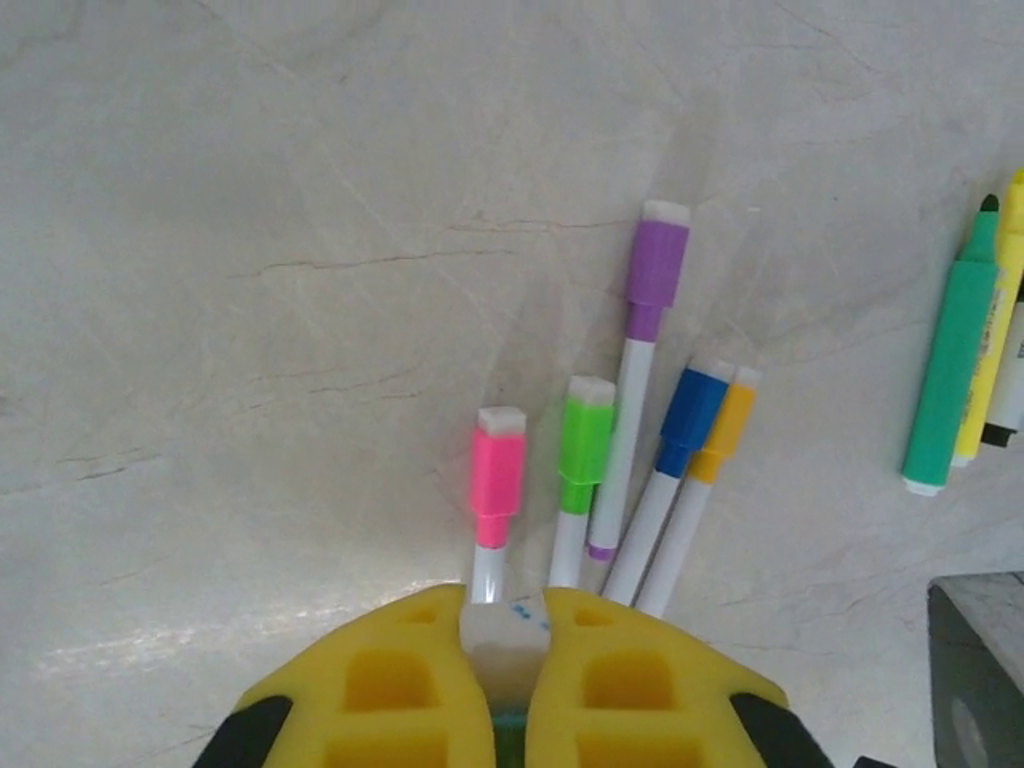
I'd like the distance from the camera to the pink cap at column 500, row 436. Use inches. The estimated depth of the pink cap at column 500, row 436 from the camera is 6.8 in.
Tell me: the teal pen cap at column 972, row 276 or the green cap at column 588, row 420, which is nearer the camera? Comparing the teal pen cap at column 972, row 276 with the green cap at column 588, row 420, the nearer to the camera is the green cap.
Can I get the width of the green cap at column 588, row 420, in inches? The green cap at column 588, row 420 has a width of 0.6 in.
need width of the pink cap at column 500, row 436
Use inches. Edge to edge, the pink cap at column 500, row 436 spans 0.6 in.
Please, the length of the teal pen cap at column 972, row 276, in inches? The maximum extent of the teal pen cap at column 972, row 276 is roughly 5.0 in.
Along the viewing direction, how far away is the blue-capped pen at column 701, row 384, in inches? The blue-capped pen at column 701, row 384 sits 7.9 in from the camera.
